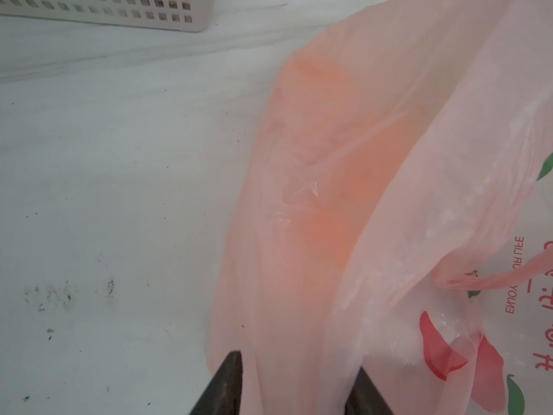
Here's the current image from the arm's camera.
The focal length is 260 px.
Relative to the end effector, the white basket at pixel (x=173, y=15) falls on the left.
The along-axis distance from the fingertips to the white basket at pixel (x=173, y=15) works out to 0.221 m.
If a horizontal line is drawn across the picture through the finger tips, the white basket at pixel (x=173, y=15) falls above it.
